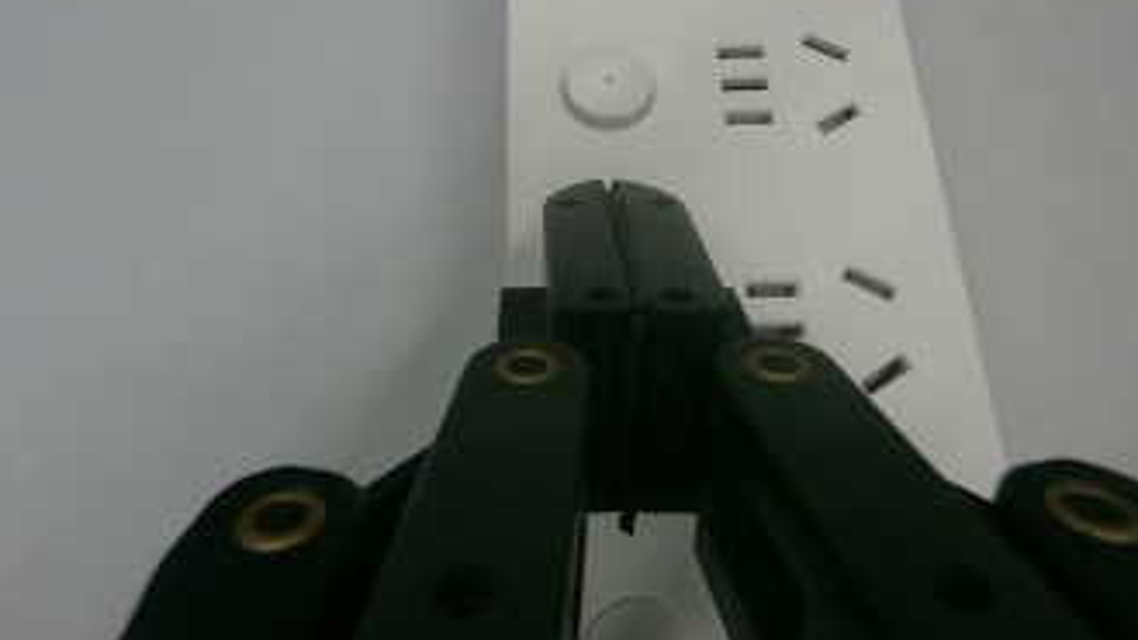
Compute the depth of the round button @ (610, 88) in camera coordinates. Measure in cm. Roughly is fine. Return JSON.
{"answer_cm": 12}
